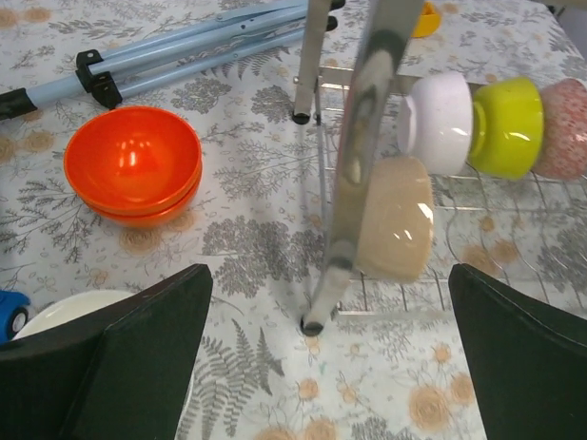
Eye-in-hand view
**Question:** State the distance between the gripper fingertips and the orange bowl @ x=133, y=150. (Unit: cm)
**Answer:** 31 cm

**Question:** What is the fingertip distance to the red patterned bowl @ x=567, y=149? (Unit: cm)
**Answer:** 37 cm

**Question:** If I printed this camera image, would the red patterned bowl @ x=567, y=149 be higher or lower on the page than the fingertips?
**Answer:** higher

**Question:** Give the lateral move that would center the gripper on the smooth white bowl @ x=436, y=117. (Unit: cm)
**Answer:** 10 cm to the right

